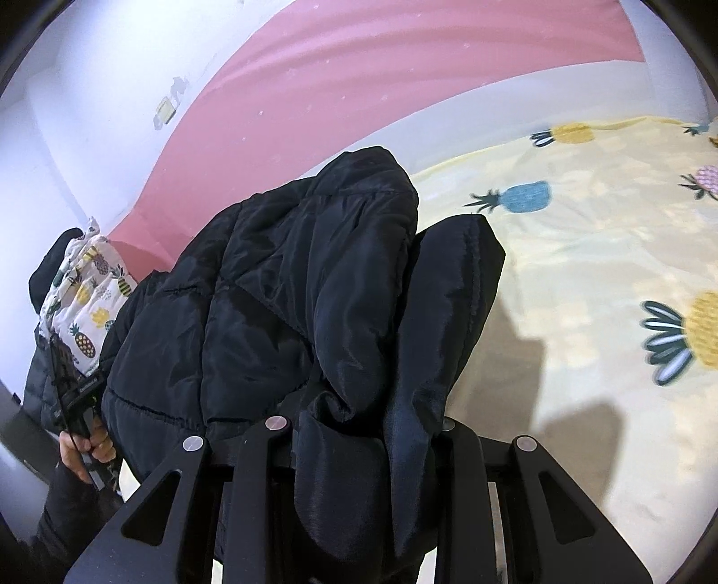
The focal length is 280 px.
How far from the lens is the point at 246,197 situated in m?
0.852

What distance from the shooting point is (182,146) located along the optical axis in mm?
738

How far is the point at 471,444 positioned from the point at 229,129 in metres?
0.945

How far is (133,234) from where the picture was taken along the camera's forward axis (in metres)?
1.029

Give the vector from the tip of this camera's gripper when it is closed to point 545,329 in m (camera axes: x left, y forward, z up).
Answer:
(-0.183, 0.099, 0.011)

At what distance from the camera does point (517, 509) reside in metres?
0.047

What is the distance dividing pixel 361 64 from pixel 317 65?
114 mm

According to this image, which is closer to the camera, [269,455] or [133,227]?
[269,455]

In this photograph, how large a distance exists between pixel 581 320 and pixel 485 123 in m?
0.551

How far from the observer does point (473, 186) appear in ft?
1.646

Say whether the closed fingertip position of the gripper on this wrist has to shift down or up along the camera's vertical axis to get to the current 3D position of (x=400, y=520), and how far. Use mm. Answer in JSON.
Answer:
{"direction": "down", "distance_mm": 18}

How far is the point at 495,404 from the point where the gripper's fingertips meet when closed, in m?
0.151

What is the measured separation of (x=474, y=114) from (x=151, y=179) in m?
1.216

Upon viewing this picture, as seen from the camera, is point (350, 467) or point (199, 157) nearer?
point (350, 467)

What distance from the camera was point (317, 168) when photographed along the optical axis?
0.725 m

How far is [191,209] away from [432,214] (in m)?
0.954

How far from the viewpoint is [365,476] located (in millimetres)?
65

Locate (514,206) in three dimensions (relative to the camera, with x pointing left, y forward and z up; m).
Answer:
(-0.263, 0.394, 0.160)

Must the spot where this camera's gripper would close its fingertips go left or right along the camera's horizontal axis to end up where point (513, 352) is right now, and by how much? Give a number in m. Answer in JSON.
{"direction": "right", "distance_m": 0.148}

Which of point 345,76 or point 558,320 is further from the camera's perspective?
point 345,76

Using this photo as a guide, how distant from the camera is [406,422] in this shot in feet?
0.241

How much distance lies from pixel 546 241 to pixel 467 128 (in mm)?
412

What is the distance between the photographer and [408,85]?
19.82 inches

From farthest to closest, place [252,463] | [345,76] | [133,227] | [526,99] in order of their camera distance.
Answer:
[133,227] > [345,76] > [526,99] > [252,463]

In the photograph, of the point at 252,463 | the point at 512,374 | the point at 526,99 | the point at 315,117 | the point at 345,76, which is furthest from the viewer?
the point at 315,117

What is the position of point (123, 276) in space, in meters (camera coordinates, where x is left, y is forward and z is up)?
(0.865, 0.758, 0.096)

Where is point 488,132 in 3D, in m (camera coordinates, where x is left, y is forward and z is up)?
(-0.317, 0.528, 0.412)
